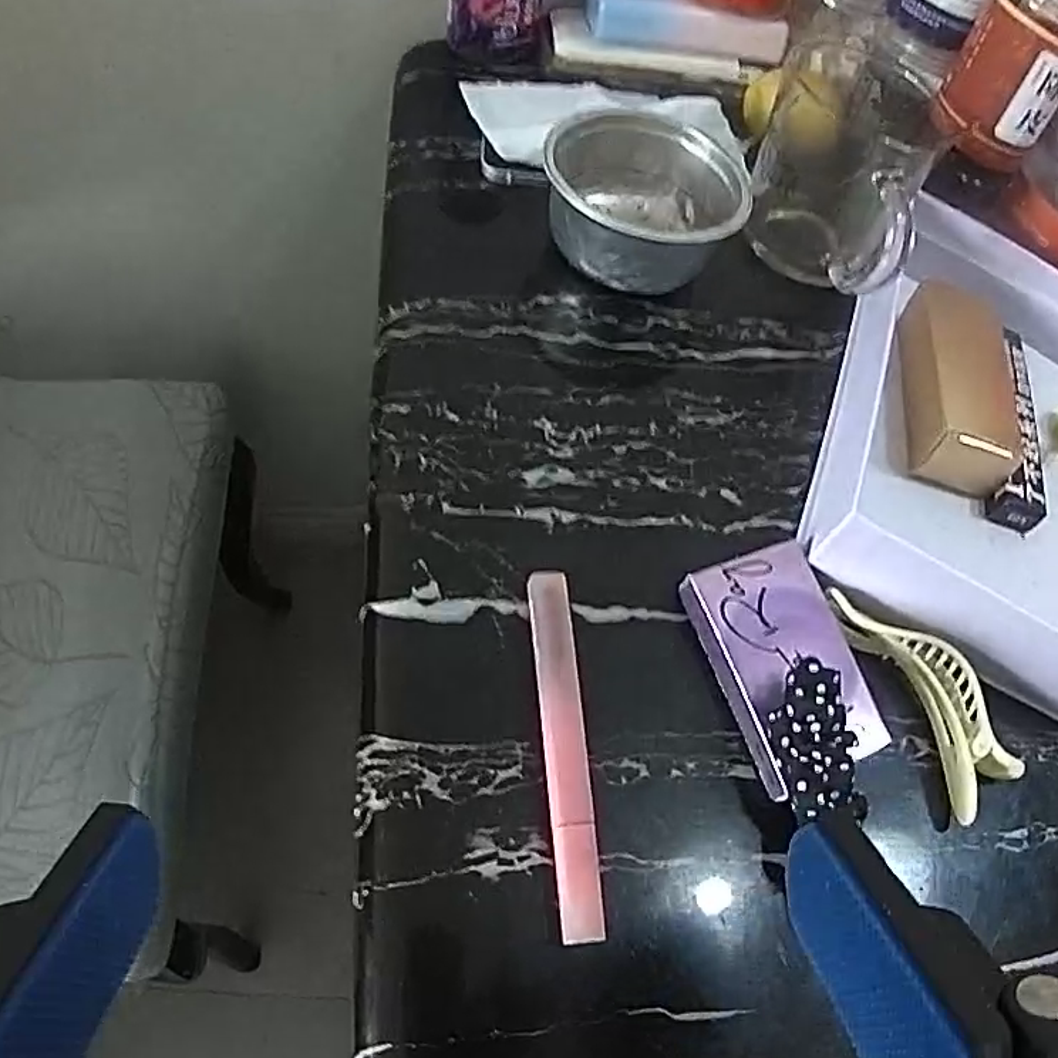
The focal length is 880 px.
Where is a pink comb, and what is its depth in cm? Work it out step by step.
Pixel: (552, 602)
Edge pixels: (548, 572), (584, 942)
Apparent size = sqrt((584 - 548)^2 + (942 - 572)^2) = 372 px
Physical size ≈ 13.3 cm
Distance from the camera = focal length * physical size / apparent size = 880 * 13.3 / 372 = 31.5 cm
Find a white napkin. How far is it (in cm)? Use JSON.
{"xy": [512, 114], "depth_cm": 43.6}
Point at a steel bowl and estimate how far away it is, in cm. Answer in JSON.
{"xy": [647, 198], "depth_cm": 41.6}
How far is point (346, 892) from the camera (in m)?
0.983
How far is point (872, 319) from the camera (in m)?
0.357
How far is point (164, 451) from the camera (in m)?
0.671
